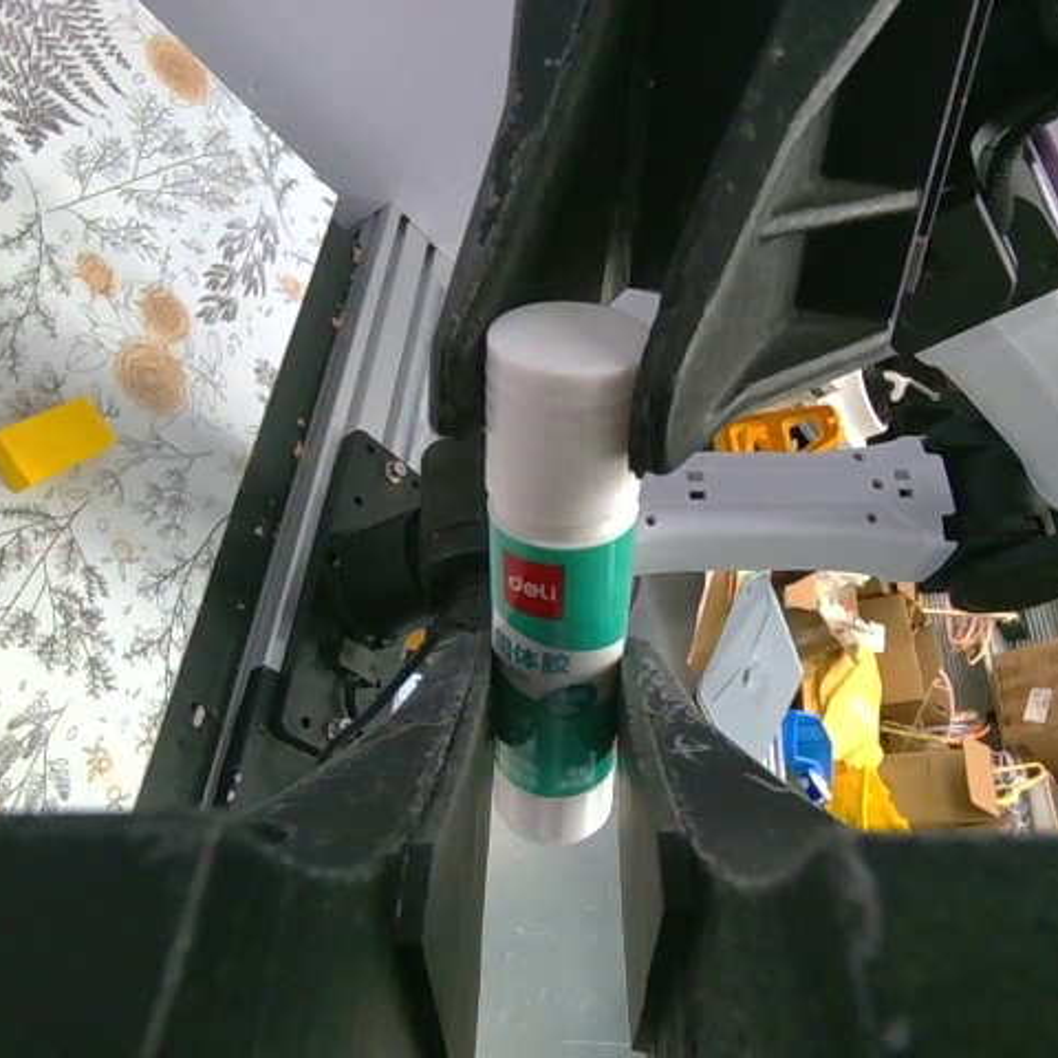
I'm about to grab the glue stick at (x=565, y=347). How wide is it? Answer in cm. 2
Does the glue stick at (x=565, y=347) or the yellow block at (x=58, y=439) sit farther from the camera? yellow block
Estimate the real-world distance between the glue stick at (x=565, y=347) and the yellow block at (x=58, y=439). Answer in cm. 37
